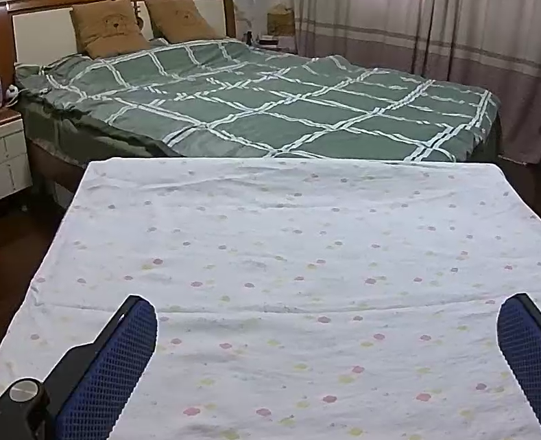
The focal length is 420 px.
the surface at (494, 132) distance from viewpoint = 1.9 metres
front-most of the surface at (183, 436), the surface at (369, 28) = the surface at (183, 436)
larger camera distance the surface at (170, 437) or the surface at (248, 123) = the surface at (248, 123)
